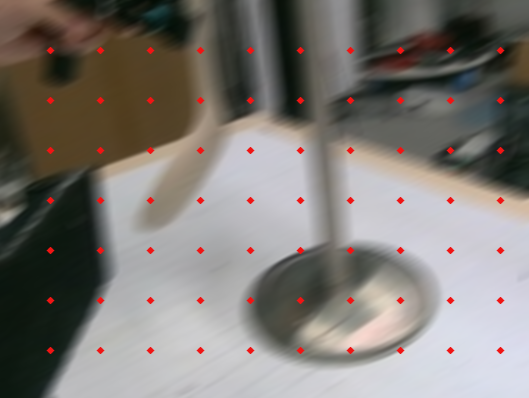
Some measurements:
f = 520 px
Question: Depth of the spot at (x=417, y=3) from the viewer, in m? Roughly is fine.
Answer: 3.2 m

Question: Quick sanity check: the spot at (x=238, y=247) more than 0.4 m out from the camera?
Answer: yes

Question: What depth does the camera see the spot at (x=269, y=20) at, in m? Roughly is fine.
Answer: 1.6 m

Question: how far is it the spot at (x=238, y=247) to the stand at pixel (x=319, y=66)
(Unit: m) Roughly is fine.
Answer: 0.2 m

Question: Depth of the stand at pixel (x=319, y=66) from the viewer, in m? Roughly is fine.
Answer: 0.3 m

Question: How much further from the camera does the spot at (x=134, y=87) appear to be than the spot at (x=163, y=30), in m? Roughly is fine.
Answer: 1.8 m

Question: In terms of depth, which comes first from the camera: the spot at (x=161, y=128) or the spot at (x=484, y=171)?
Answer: the spot at (x=484, y=171)

